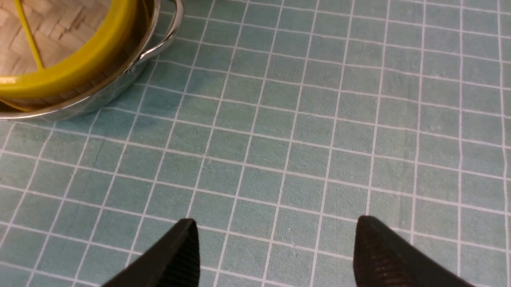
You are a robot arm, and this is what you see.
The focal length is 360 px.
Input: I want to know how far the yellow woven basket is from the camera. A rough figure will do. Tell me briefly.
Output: Roughly 39 centimetres from the viewpoint.
